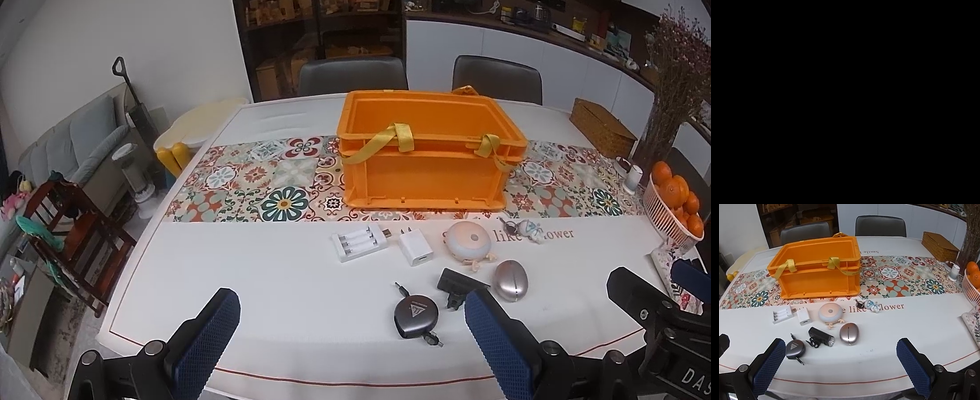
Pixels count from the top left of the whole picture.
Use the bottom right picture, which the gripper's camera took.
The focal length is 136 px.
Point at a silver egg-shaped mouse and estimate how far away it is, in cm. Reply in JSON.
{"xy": [849, 333], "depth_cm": 33.9}
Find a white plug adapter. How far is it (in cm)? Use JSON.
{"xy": [804, 317], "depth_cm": 39.2}
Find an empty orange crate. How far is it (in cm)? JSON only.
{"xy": [817, 272], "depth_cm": 40.3}
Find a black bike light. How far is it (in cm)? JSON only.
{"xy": [821, 336], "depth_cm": 33.8}
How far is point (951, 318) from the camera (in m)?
0.36
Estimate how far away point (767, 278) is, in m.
0.59
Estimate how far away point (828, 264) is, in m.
0.36
